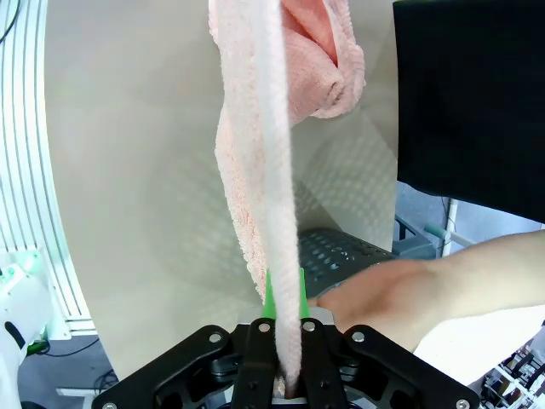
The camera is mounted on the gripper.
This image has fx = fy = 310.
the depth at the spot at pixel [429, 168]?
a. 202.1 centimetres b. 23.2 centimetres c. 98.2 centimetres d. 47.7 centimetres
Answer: d
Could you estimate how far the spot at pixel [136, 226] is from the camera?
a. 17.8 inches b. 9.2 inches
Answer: a
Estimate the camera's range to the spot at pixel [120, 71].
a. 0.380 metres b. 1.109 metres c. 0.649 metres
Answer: a
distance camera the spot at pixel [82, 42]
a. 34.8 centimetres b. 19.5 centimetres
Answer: a
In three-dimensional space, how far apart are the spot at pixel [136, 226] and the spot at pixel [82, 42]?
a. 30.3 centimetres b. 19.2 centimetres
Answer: a
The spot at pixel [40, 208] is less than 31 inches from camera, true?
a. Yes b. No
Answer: a
